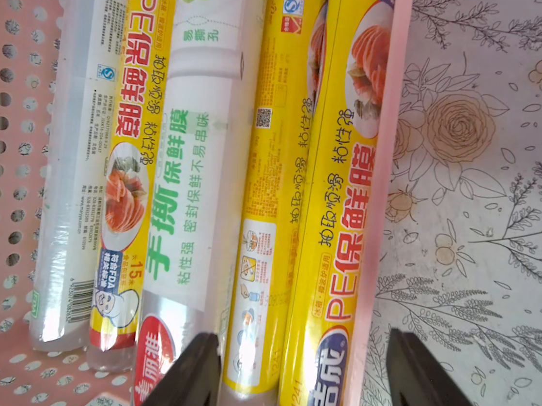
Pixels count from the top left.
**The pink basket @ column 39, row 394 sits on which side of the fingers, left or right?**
left

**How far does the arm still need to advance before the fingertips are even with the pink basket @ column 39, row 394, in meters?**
0.058

